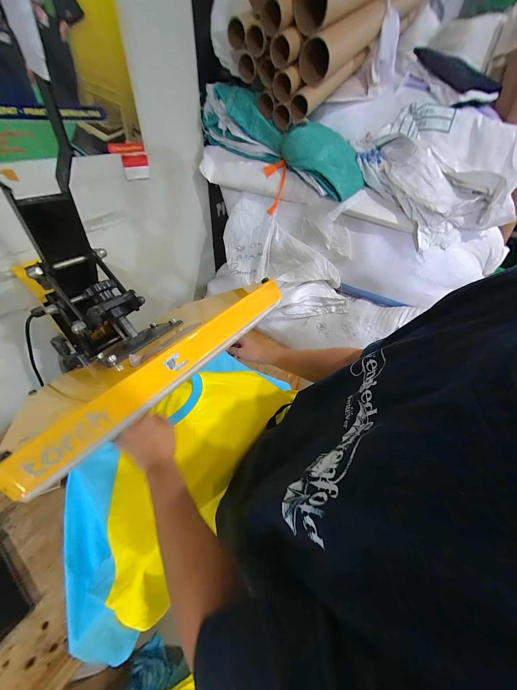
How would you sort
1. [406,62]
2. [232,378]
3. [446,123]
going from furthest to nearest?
[406,62], [446,123], [232,378]

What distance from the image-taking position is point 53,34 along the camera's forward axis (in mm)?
437

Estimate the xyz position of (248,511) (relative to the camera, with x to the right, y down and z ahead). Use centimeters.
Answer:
(-1.4, 23.3, 33.7)

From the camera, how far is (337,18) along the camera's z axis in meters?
0.572

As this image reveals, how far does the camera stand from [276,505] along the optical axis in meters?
0.316

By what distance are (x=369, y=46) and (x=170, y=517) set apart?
1349mm

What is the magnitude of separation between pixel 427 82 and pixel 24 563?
65.68 inches

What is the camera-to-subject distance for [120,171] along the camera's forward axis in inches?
24.84

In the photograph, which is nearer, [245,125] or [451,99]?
[245,125]

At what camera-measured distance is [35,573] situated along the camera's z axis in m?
0.438

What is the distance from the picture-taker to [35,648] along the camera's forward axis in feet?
1.222

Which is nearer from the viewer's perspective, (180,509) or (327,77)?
(180,509)

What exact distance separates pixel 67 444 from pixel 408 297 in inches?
34.24

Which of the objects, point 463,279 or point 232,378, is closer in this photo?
point 232,378

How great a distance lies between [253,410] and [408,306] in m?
0.602

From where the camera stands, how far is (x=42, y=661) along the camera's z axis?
0.363 metres

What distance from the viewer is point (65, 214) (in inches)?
14.88

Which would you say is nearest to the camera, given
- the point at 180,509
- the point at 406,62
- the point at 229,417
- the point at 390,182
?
the point at 180,509

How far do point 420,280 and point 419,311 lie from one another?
0.094 m

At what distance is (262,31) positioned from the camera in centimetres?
59.6

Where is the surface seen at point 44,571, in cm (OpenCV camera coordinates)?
(-39.2, 41.4, 43.9)

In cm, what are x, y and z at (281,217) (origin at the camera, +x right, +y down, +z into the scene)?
(7.3, -40.6, 76.8)

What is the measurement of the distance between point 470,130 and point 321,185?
1.675 feet
